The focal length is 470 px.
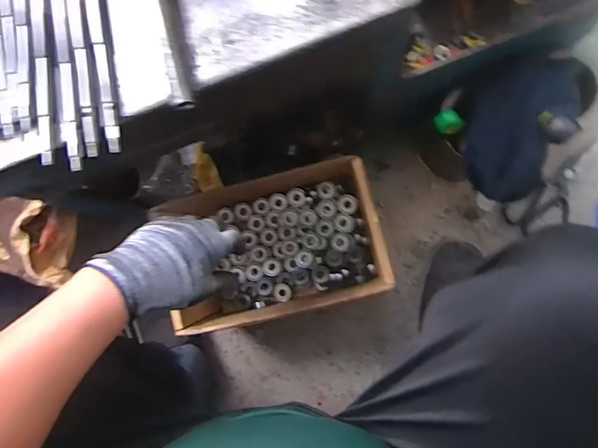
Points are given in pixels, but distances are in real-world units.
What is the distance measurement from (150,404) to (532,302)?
576mm

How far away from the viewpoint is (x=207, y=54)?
1.356 ft

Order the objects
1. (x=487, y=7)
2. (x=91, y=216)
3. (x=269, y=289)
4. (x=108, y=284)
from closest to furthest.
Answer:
1. (x=108, y=284)
2. (x=487, y=7)
3. (x=91, y=216)
4. (x=269, y=289)

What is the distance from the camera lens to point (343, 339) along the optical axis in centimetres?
81.6

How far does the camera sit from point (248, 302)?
0.788 m

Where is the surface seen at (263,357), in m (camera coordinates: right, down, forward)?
(-0.063, 0.236, 0.831)

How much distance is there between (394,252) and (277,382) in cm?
30.7

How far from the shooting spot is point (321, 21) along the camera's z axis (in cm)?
40.3

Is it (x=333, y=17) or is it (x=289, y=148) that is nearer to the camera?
(x=333, y=17)

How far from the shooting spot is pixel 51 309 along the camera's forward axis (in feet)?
1.202

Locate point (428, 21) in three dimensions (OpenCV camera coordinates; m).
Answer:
(0.157, -0.246, 0.574)

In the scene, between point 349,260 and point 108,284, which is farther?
point 349,260

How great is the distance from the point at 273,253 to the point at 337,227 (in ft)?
0.398

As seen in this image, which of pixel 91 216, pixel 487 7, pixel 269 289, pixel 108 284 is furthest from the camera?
pixel 269 289

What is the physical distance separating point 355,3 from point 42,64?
28.3 centimetres

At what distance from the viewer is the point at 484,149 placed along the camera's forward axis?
2.069 ft

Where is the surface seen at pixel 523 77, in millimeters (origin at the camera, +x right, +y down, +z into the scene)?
(289, -188, 614)

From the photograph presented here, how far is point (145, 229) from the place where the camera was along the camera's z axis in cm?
45.3

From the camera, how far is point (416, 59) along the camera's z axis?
571mm

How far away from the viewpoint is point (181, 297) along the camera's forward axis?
0.429 meters

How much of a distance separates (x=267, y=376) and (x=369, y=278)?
261mm

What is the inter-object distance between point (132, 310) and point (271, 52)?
0.253 meters

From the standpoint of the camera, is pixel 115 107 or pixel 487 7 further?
pixel 487 7
